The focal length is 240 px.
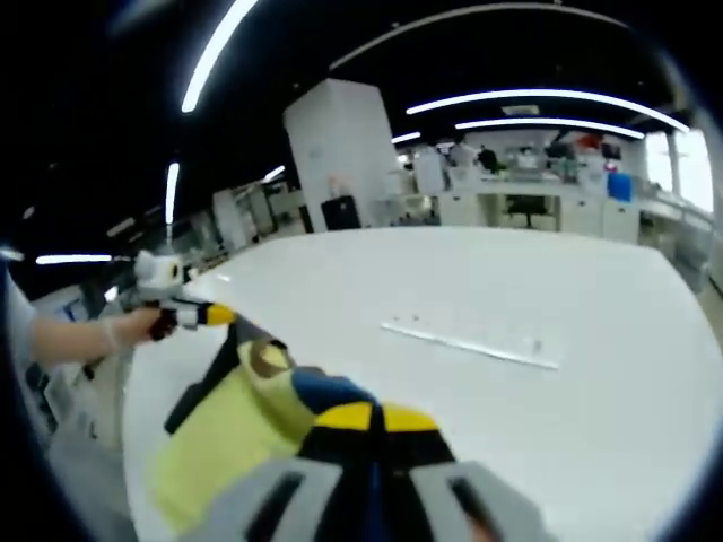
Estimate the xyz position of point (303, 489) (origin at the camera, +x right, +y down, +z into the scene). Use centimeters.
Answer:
(-1.9, 5.5, 4.7)

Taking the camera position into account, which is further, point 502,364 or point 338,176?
point 338,176

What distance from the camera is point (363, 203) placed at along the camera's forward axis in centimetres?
278.2

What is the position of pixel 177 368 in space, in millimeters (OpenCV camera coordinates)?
(-452, 179, 392)

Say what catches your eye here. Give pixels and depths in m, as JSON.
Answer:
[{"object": "garment", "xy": [226, 435], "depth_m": 0.210}, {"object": "strip", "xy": [469, 344], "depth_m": 0.307}]

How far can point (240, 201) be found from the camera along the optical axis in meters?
4.72

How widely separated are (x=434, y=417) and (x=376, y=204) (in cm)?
284.0

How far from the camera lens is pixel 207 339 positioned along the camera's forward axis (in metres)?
0.49

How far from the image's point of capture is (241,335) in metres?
0.28

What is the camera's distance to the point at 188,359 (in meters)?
0.42

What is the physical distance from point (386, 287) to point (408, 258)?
0.592 feet

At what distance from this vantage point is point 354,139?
2.49 meters

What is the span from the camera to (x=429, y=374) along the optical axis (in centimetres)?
28.1

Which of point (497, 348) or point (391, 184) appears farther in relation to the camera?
point (391, 184)

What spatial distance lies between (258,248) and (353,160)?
5.698 feet

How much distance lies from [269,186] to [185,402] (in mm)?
5948

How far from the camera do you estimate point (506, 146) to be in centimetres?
460.2

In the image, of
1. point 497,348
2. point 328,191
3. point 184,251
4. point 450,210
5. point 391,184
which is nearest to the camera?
point 497,348
